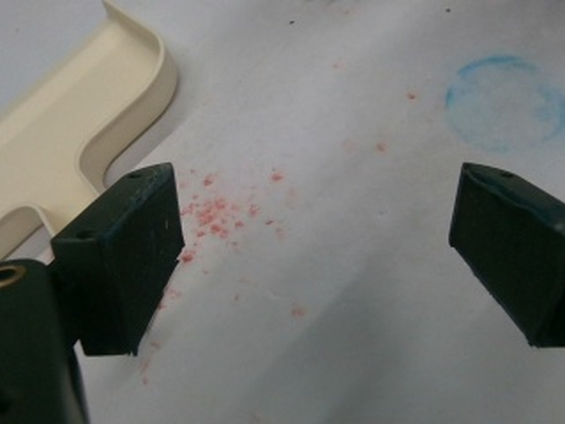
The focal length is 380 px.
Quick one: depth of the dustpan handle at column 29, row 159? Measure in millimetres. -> Roughly 216 millimetres.
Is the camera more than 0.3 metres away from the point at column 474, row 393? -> No.
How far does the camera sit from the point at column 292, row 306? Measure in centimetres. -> Roughly 14.2 centimetres.
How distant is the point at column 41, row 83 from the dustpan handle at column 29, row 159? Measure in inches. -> Roughly 2.2 inches.
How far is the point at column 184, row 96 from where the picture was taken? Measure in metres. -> Roughly 0.205 metres.
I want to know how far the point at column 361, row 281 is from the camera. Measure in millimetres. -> Roughly 139 millimetres.
